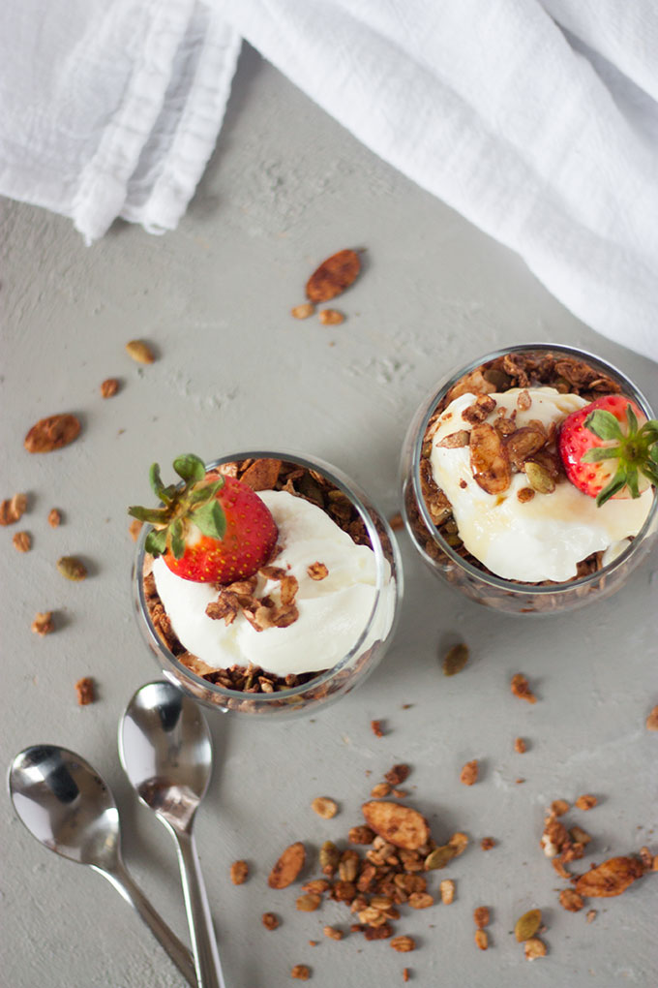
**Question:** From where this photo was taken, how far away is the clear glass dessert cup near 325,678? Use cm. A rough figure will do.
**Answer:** ~35 cm

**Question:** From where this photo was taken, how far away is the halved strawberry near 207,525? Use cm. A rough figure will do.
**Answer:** ~31 cm

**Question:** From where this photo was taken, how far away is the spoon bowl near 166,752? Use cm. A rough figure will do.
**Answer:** ~41 cm

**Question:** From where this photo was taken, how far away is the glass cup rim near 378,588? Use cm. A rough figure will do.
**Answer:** ~35 cm

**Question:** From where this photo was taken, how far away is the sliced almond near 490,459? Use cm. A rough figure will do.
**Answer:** ~34 cm

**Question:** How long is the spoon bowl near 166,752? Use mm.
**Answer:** ~51 mm

